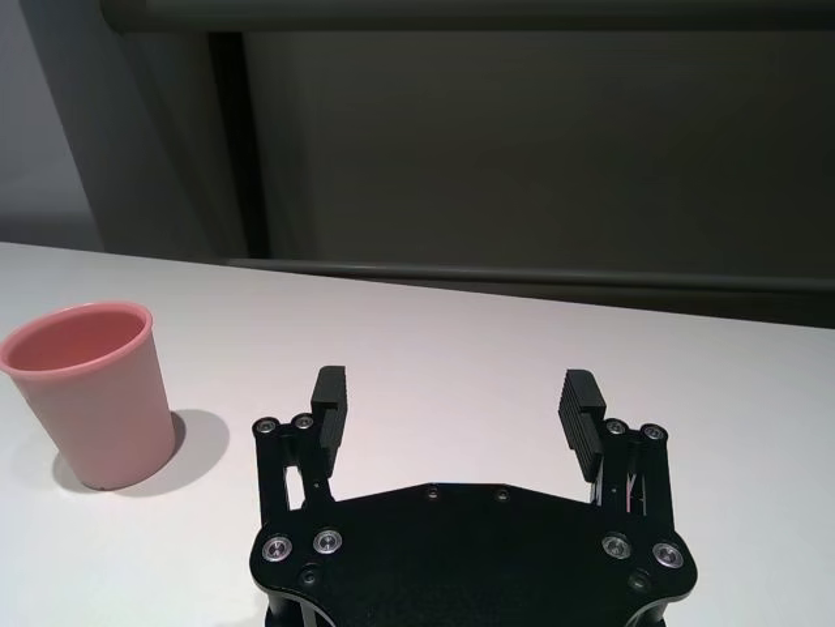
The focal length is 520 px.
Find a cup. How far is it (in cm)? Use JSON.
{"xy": [106, 401], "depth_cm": 24.4}
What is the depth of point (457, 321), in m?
0.42
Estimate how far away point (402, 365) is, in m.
0.37
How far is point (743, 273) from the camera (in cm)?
92.4
